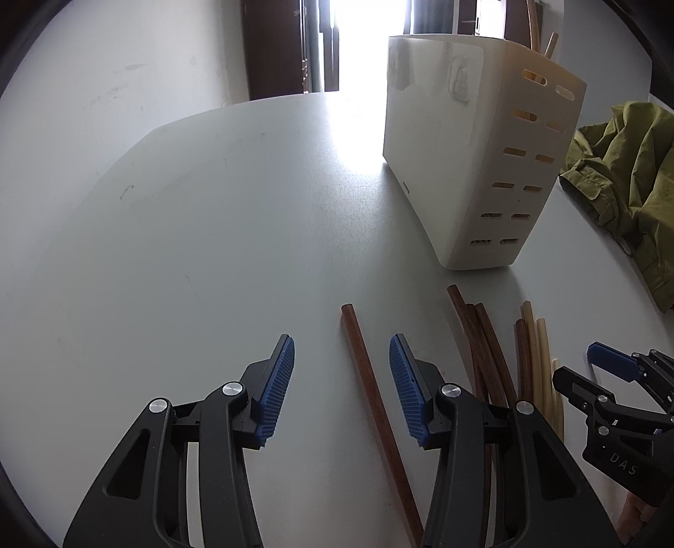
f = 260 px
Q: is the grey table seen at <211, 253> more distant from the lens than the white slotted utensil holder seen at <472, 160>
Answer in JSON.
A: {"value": true}
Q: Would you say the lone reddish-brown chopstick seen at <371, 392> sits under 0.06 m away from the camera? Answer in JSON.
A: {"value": false}
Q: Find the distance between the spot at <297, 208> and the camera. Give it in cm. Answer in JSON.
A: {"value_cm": 24.1}
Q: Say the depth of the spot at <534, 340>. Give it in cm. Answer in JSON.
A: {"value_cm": 14.3}
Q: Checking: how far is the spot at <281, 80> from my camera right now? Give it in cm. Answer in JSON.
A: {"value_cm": 158.9}
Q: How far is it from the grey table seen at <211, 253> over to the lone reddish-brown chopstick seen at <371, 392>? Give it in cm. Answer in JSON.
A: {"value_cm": 17.2}
